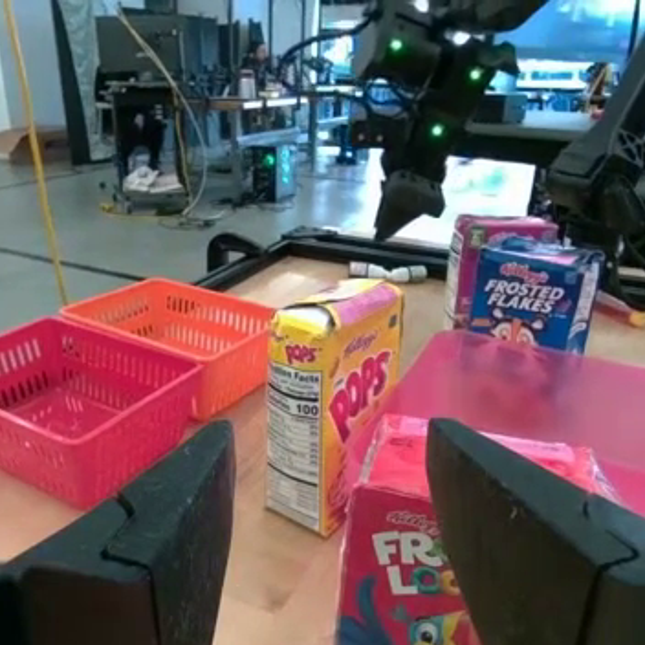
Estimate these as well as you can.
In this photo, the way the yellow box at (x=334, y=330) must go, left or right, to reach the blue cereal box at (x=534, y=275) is right.
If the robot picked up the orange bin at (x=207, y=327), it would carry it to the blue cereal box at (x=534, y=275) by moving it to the right in the frame.
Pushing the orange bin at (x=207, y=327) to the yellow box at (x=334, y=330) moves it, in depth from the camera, closer
